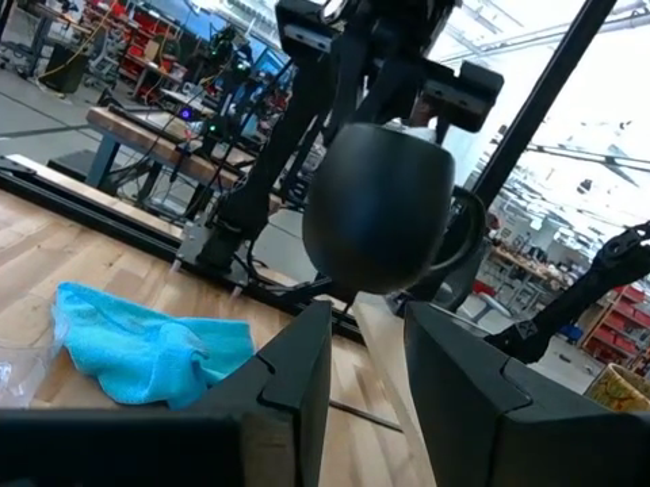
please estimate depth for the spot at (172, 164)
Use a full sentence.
From the lens, the spot at (172, 164) is about 68.9 inches away.
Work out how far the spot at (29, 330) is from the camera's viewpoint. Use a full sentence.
The spot at (29, 330) appears at a camera distance of 13.9 inches.
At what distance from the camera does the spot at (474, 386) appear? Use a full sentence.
The spot at (474, 386) has a depth from the camera of 2.5 inches.
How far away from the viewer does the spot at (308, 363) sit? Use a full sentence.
Along the camera's viewing axis, the spot at (308, 363) is 2.9 inches out.
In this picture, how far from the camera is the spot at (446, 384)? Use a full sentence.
Looking through the camera, the spot at (446, 384) is about 2.9 inches away.
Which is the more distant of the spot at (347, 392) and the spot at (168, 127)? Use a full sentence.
Comparing how far the spot at (347, 392) and the spot at (168, 127) are from the camera, the farther is the spot at (168, 127).
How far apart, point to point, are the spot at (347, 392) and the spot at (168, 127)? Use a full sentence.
Going straight from the spot at (347, 392) to the spot at (168, 127) covers 67.7 inches.
